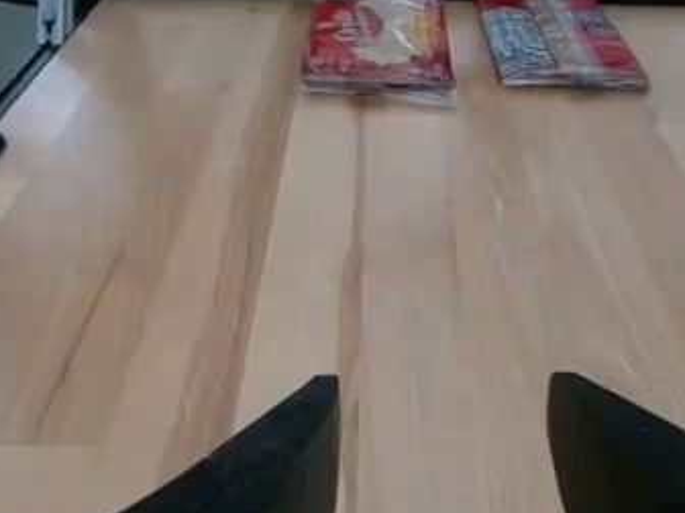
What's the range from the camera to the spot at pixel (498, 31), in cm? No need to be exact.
50
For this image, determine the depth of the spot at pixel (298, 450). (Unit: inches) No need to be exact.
3
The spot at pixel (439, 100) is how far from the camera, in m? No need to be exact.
0.44
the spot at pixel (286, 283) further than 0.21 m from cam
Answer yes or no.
yes
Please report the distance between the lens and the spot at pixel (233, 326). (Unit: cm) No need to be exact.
29
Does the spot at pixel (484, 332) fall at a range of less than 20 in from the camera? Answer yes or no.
yes
